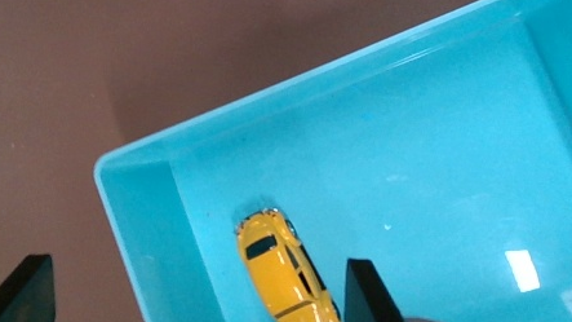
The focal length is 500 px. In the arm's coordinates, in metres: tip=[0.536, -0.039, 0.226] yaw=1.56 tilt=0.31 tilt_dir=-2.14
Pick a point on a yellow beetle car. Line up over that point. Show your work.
Yellow beetle car: at (288, 279)
Spot straight below the gripper: (300, 176)
Offset right in the picture ~ -0.005 m
Offset up in the picture ~ -0.070 m
Picture right, in the arm's axes = (cos(yaw), sin(yaw)) = (cos(1.56), sin(1.56)) = (0.011, 1.000)
Picture up, in the arm's axes = (-sin(yaw), cos(yaw)) = (-1.000, 0.011)
Move = offset right * picture right + offset up * picture up = -0.005 * (0.011, 1.000) + (-0.070) * (-1.000, 0.011) = (0.070, -0.006) m
Goal = tip + move = (0.536, -0.039) + (0.070, -0.006) = (0.606, -0.045) m
Length of the move = sqrt(0.070**2 + (-0.006)**2) = 0.070 m
Lined up before moving (within 0.02 m)? 0.070 >= 0.02, so no
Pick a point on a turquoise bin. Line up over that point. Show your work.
Turquoise bin: at (544, 111)
Spot straight below the gripper: (300, 176)
Offset right in the picture ~ 0.173 m
Offset up in the picture ~ 0.049 m
Picture right, in the arm's axes = (cos(yaw), sin(yaw)) = (cos(1.56), sin(1.56)) = (0.011, 1.000)
Picture up, in the arm's axes = (-sin(yaw), cos(yaw)) = (-1.000, 0.011)
Move = offset right * picture right + offset up * picture up = 0.173 * (0.011, 1.000) + 0.049 * (-1.000, 0.011) = (-0.047, 0.174) m
Goal = tip + move = (0.536, -0.039) + (-0.047, 0.174) = (0.489, 0.135) m
Length of the move = sqrt((-0.047)**2 + 0.174**2) = 0.180 m
Lined up before moving (within 0.02 m)? 0.180 >= 0.02, so no
